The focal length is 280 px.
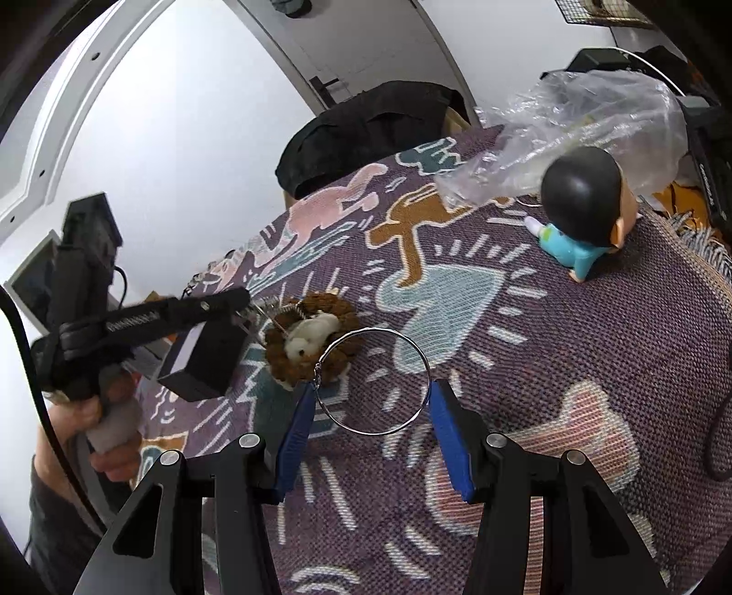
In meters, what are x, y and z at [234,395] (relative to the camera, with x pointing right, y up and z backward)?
(-0.150, -0.089, -0.278)

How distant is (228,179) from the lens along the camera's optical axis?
1.52 metres

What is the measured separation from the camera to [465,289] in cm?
20.8

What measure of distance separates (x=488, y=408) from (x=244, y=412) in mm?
227

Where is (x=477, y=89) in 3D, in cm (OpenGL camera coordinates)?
(58.4, 123.6, -108.9)

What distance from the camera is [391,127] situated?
1.726 ft

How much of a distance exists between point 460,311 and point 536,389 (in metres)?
0.08

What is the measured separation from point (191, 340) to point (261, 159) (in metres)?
1.55

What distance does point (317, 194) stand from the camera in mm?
473

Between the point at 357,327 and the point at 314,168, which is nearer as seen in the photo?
the point at 357,327

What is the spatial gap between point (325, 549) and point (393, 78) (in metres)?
1.82

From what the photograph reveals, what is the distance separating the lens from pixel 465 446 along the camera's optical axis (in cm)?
7.4

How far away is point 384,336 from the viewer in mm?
223

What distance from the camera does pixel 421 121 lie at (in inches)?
19.43

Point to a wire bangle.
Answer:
[414,353]

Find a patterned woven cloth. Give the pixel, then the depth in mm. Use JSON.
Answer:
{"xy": [572, 321], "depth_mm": 143}

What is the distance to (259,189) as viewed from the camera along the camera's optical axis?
1607 millimetres

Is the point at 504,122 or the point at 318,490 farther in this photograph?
the point at 504,122
